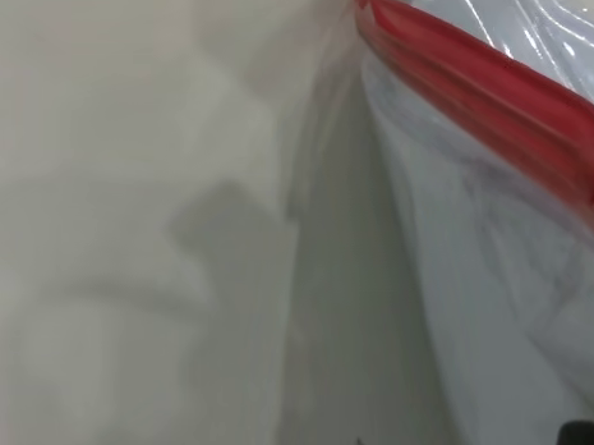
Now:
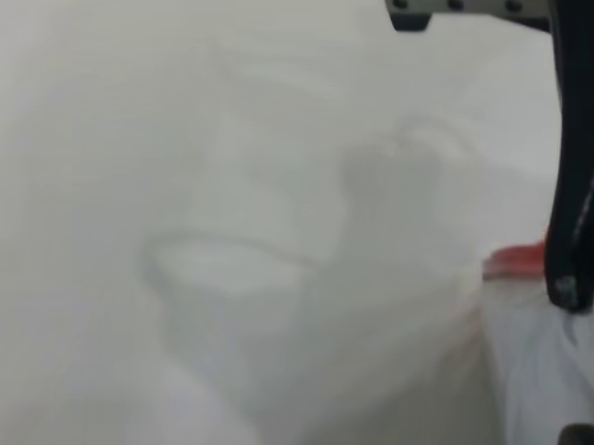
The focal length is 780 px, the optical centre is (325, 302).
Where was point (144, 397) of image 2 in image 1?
[128, 52]
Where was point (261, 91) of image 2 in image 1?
out of view
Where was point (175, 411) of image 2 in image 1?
[162, 70]
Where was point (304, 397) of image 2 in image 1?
[302, 71]
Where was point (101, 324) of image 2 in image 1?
out of view
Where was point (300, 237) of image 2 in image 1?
out of view
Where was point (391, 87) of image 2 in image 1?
out of view
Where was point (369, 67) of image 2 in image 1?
out of view
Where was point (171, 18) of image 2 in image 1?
out of view
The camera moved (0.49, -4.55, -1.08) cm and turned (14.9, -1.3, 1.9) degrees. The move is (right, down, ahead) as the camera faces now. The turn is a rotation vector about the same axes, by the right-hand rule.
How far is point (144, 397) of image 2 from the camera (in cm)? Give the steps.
In image 1: (128, 52)
Lens distortion: small
With the camera's turn undone = (128, 52) rotated by (-14.9, 1.3, -1.9) degrees = (151, 270)
Shift in y = 270 − 397 = -127 px
Pixels from centre = 270 − 302 = -32 px
Depth = (focal length × move down − pixels from centre × move ahead) / shift = (780 × (-4.55) − (-32) × (-1.08)) / (-127) = (-3549 − 34.56) / (-127) = -3583.56 / (-127) = 28.2 cm
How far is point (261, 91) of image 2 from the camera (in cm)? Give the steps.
In image 1: out of view, so can't triangulate
Estimated depth ≈ 44.5 cm
